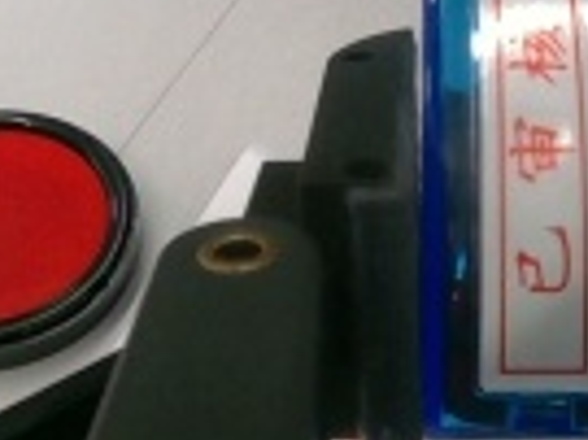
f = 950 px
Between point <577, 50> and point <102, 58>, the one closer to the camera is point <577, 50>.
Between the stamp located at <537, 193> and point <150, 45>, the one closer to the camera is the stamp located at <537, 193>.
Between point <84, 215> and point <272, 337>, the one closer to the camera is point <272, 337>.
